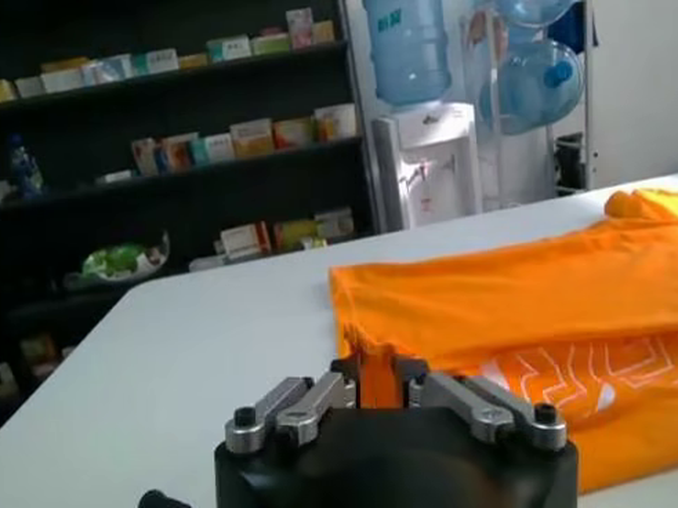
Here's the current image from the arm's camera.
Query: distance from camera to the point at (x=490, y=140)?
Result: Measured from the camera, the point at (x=490, y=140) is 6 ft away.
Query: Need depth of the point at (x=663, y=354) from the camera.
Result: By my estimate, the point at (x=663, y=354) is 1 ft from the camera.
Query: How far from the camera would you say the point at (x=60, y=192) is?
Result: The point at (x=60, y=192) lies at roughly 5 ft from the camera.
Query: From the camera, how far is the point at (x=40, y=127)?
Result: The point at (x=40, y=127) appears at a camera distance of 6 ft.
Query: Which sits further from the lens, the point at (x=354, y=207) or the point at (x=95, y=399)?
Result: Depth comparison of the point at (x=95, y=399) and the point at (x=354, y=207): the farther is the point at (x=354, y=207).
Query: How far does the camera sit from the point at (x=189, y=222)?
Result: Looking through the camera, the point at (x=189, y=222) is about 6 ft away.
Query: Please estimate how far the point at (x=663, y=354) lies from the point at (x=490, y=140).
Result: In the real scene, the point at (x=663, y=354) and the point at (x=490, y=140) are separated by 5 ft, point to point.
